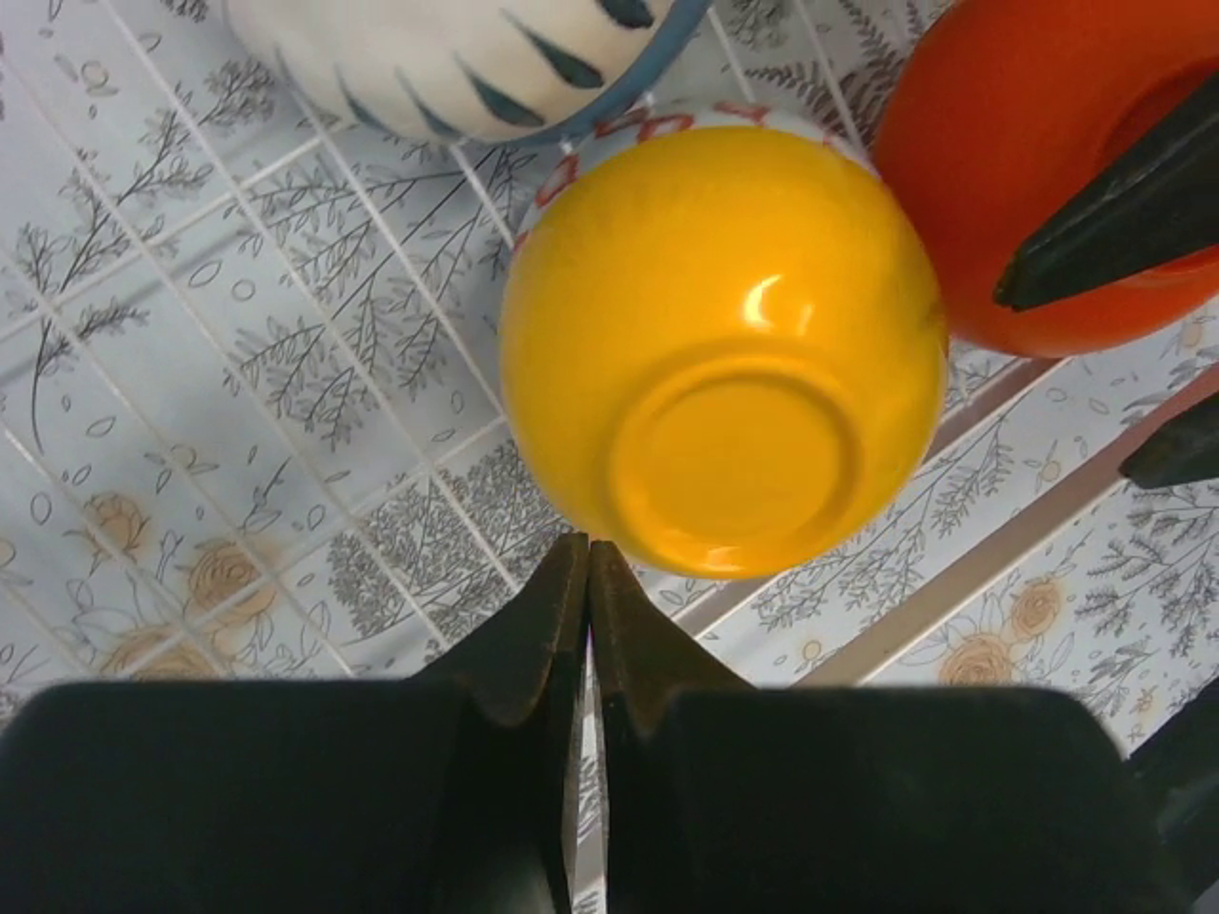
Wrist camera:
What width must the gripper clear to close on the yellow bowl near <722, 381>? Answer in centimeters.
Roughly 10.0 centimeters.
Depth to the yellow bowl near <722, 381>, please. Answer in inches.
Roughly 5.5 inches.
